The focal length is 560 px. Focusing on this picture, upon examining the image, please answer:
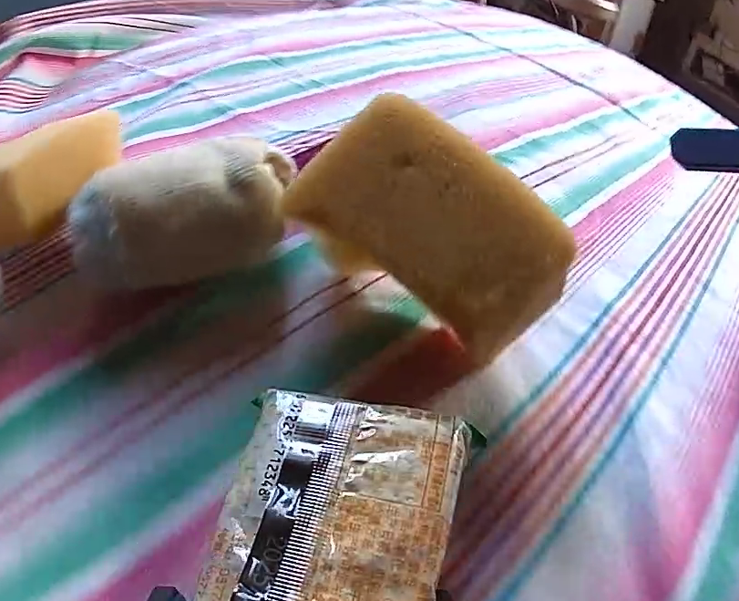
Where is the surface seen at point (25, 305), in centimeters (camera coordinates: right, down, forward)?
(-12.6, -0.5, 18.1)

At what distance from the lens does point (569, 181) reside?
32.3 centimetres

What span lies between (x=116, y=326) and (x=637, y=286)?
9.06 inches

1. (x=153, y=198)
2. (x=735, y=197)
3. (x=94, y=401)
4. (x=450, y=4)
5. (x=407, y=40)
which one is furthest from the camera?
(x=450, y=4)

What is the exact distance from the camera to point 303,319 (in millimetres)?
195

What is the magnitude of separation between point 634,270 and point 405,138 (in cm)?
15.7

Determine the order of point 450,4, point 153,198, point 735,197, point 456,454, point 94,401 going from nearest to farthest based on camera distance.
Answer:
point 456,454 < point 94,401 < point 153,198 < point 735,197 < point 450,4

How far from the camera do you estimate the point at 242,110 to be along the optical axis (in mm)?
327

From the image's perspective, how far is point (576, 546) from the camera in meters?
0.146

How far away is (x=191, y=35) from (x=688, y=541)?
49.7 cm

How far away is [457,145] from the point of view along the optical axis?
0.170 metres

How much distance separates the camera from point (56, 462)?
5.36 inches

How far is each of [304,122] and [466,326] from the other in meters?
0.203

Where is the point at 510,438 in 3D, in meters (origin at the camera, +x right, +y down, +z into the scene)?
(0.046, 0.042, 0.171)

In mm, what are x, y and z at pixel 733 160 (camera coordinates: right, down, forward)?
(147, -67, 191)

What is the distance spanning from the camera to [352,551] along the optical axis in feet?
0.334

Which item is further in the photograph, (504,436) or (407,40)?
(407,40)

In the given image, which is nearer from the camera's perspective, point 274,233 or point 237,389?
point 237,389

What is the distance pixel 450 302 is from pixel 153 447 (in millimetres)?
97

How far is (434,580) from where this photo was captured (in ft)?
0.325

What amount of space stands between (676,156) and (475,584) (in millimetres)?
187

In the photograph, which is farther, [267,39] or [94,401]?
[267,39]

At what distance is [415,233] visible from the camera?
0.549ft
